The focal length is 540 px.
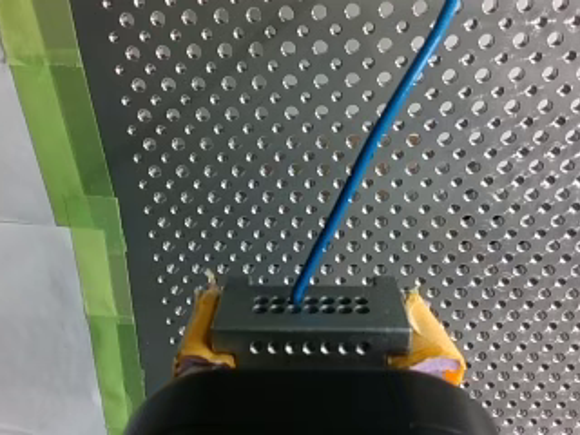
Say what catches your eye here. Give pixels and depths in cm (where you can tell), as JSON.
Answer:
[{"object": "connector", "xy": [310, 318]}, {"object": "worktop", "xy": [553, 225], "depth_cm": 37.7}, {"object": "blue cable", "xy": [370, 153]}]

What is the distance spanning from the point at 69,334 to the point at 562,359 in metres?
0.406

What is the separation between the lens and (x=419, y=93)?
0.347 m

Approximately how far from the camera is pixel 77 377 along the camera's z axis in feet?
1.607

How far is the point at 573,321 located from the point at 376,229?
170 mm

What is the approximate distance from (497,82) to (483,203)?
0.083m

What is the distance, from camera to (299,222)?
0.400 m

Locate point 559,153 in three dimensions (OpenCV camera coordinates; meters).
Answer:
(0.176, -0.042, 0.355)

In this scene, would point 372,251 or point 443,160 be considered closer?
point 443,160

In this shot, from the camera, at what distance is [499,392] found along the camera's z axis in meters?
0.451

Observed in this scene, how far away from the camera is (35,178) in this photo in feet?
1.322

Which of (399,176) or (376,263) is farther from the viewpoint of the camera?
(376,263)

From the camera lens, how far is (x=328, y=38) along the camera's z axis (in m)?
0.339

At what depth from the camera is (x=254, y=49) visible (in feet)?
1.139

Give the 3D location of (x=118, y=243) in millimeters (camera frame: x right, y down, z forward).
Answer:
(-131, 20, 420)

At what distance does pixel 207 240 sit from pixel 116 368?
15.9 cm

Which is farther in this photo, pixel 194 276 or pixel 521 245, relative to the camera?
pixel 194 276

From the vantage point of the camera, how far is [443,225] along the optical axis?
386 millimetres
